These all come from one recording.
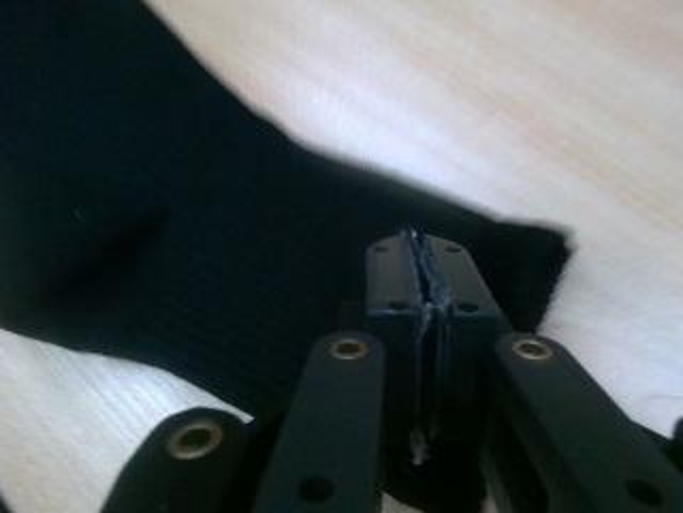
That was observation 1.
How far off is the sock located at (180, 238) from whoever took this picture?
Roughly 13.4 cm
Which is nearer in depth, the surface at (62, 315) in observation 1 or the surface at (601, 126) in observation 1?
The surface at (62, 315) in observation 1
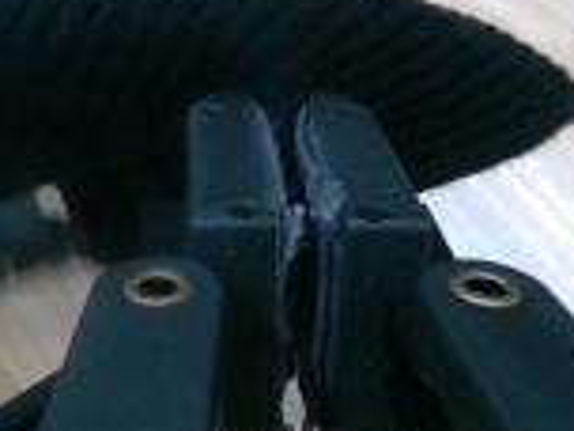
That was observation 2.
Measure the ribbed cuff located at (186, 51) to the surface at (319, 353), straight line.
Roughly 4.0 cm
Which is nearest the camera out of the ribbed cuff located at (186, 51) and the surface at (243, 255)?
The surface at (243, 255)
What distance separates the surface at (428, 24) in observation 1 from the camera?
Roughly 17.1 cm
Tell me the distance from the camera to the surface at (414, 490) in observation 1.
Roughly 8.9 cm
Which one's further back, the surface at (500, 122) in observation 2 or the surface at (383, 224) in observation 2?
The surface at (500, 122) in observation 2
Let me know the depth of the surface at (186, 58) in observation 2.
Roughly 10.1 cm
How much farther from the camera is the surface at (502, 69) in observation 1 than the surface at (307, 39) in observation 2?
6.2 cm
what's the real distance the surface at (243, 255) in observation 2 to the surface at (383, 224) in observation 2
Roughly 1.3 cm
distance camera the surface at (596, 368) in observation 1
Roughly 12.0 cm
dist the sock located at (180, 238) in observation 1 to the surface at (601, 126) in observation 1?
Roughly 13.7 cm
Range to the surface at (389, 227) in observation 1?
Roughly 12.9 cm
